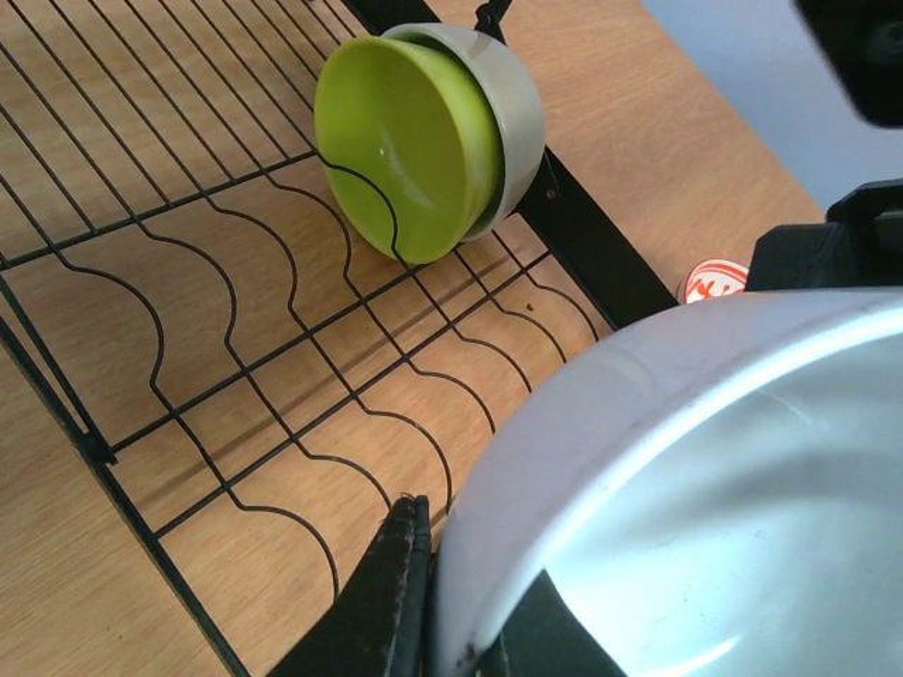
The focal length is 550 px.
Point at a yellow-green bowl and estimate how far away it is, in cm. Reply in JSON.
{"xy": [402, 116], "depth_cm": 30.9}
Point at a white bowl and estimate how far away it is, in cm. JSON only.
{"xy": [510, 88], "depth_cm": 26.3}
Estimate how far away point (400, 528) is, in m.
0.080
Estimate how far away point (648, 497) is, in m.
0.116
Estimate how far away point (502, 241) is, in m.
0.381
